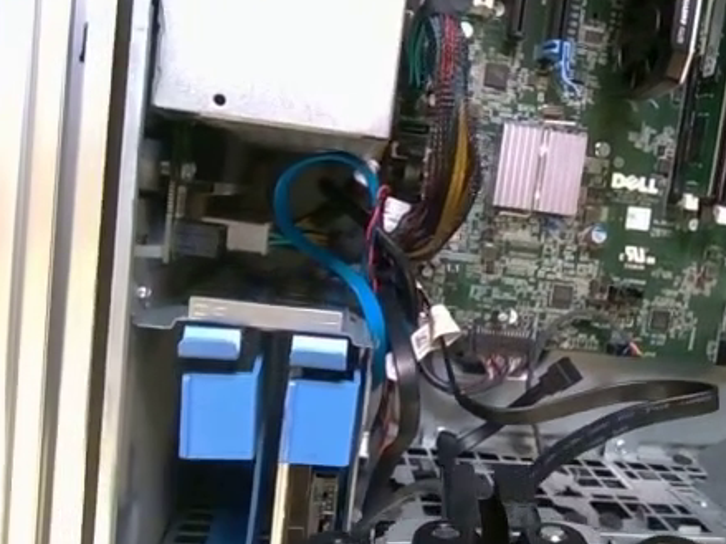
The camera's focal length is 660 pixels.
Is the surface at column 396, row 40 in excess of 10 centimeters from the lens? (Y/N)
Y.
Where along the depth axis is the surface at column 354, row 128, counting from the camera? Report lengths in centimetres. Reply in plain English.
The distance from the camera to the surface at column 354, row 128 is 17.8 centimeters.
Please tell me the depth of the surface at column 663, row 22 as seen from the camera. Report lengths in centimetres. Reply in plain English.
The surface at column 663, row 22 has a depth from the camera of 25.7 centimeters.
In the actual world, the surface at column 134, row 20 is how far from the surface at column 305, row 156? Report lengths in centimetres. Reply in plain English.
The Euclidean distance from the surface at column 134, row 20 to the surface at column 305, row 156 measures 10.5 centimeters.
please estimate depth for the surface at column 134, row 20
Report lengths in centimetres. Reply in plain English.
Looking through the camera, the surface at column 134, row 20 is about 16.8 centimeters away.
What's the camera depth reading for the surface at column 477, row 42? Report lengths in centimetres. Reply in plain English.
The distance from the camera to the surface at column 477, row 42 is 31.5 centimeters.
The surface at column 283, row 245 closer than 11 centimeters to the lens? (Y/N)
N.
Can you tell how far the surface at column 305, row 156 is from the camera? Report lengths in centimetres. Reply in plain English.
The distance from the camera to the surface at column 305, row 156 is 26.6 centimeters.
